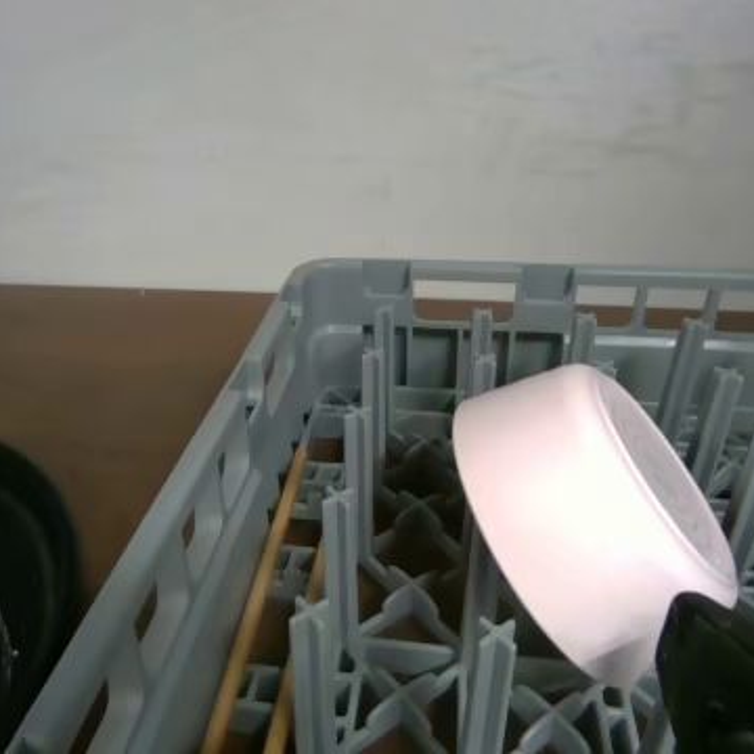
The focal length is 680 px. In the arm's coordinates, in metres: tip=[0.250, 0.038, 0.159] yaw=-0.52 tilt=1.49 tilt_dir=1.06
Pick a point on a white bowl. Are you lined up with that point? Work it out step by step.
White bowl: at (587, 501)
Spot straight below the gripper: below the picture
Error right in the picture: about 0.079 m
Error up in the picture: about 0.102 m
Picture right, in the arm's axes = (cos(yaw), sin(yaw)) = (cos(-0.52), sin(-0.52)) = (0.868, -0.497)
Picture up, in the arm's axes = (-sin(yaw), cos(yaw)) = (0.497, 0.868)
Move = error right * picture right + error up * picture up = 0.079 * (0.868, -0.497) + 0.102 * (0.497, 0.868) = (0.119, 0.049) m
Target = tip + move = (0.250, 0.038) + (0.119, 0.049) = (0.369, 0.087) m
Length of the move = sqrt(0.119^2 + 0.049^2) = 0.129 m
Lined up (within 0.02 m)? 0.129 >= 0.02, so no
